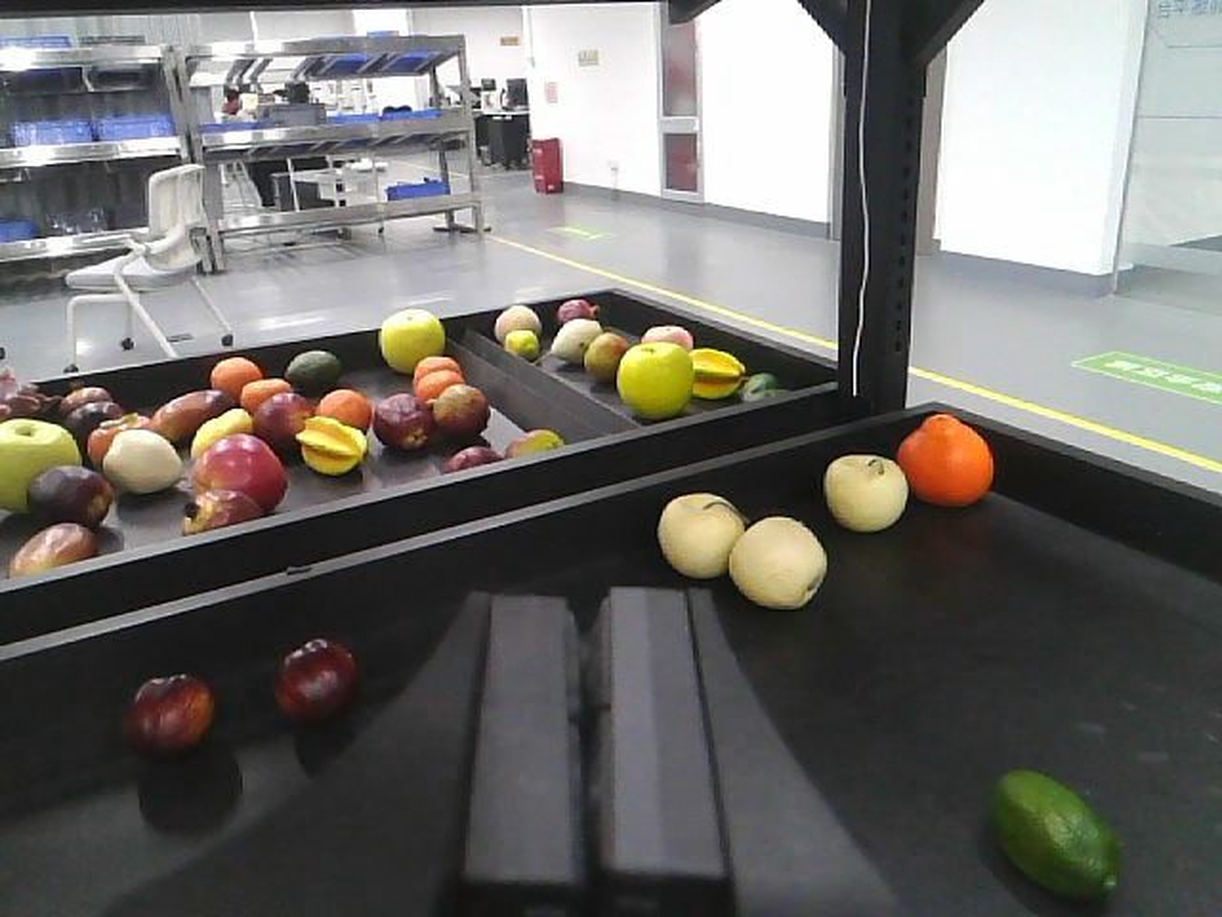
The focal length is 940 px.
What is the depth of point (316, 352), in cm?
151.3
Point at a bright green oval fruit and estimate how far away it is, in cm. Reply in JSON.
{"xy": [1051, 831], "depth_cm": 53.1}
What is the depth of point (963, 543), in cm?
93.5
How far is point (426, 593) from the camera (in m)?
0.865
